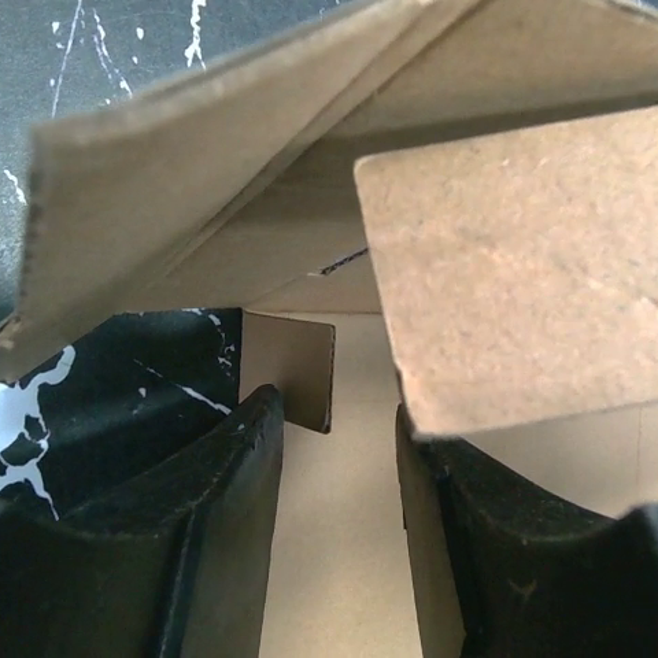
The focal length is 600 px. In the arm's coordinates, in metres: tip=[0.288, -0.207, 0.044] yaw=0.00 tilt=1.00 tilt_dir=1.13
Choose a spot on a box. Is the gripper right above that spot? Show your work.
Box: at (540, 222)
Going straight down, the gripper lands at: (328, 403)
Error right in the image ≈ -0.037 m (measured parallel to the ground, though from here the point appears right of the landing spot)
Error up in the image ≈ 0.029 m
Image right, in the arm's axes = (cos(yaw), sin(yaw)) = (cos(0.00), sin(0.00)) = (1.000, 0.000)
Image up, in the arm's axes = (-sin(yaw), cos(yaw)) = (0.000, 1.000)
Move = error right × image right + error up × image up = -0.037 × (1.000, 0.000) + 0.029 × (0.000, 1.000) = (-0.037, 0.029) m
Target = tip + move = (0.288, -0.207) + (-0.037, 0.029) = (0.251, -0.178) m
Length of the move = √((-0.037)² + 0.029²) = 0.047 m
Lined up (within 0.02 m)? 0.047 ≥ 0.02, so no
